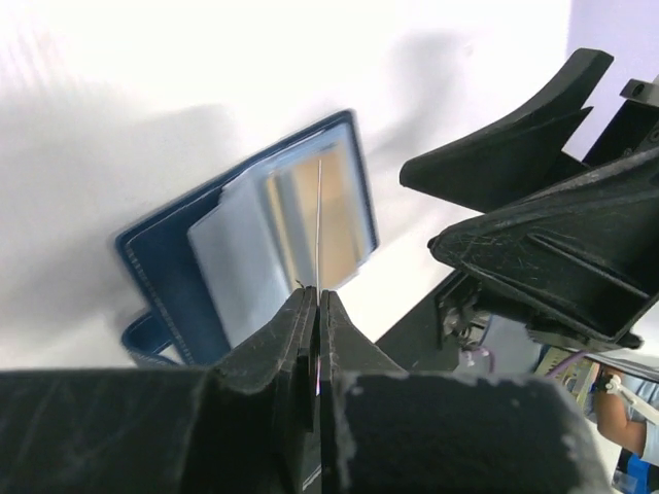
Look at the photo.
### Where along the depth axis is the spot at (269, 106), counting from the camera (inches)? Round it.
The depth is 8 in.

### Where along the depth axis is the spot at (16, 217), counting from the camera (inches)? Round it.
The depth is 6 in.

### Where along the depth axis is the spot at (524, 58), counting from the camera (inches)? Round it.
The depth is 17 in.

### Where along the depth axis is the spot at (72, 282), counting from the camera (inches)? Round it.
The depth is 6 in.

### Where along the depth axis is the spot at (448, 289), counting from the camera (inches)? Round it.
The depth is 16 in.

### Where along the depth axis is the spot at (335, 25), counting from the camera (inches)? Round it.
The depth is 9 in.

